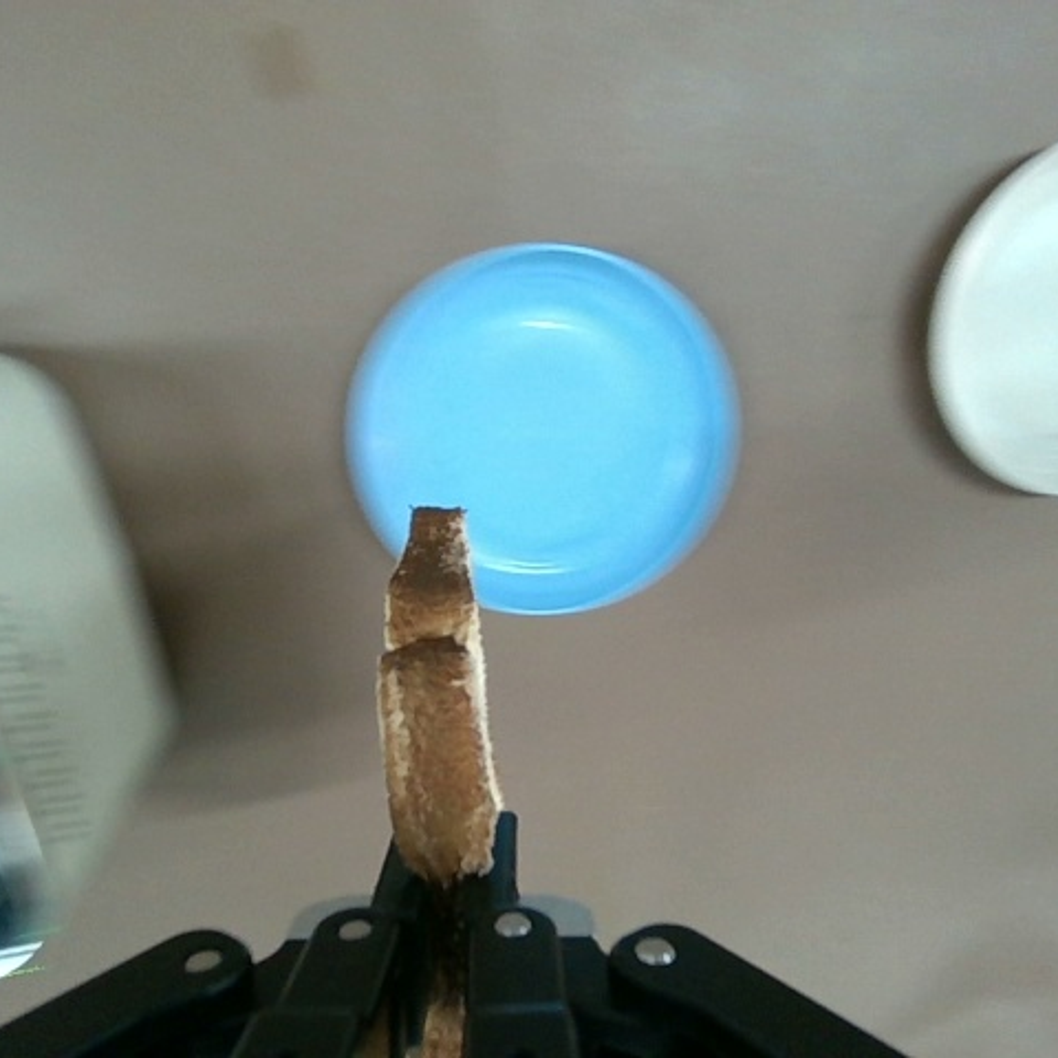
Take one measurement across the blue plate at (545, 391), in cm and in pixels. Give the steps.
Physical size ≈ 20.9 cm
Edges: (380, 329), (709, 521)
Size in the image = √((709 − 380)² + (521 − 329)²) = 381 px
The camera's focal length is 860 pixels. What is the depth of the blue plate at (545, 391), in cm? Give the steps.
Distance = focal length × physical size / size in the image = 860 × 20.9 / 381 = 47.2 cm
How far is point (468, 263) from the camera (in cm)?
44.7
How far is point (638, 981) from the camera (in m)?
0.105
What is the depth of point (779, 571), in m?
0.517
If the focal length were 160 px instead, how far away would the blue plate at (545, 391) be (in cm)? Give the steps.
Distance = focal length × physical size / size in the image = 160 × 20.9 / 381 = 8.8 cm
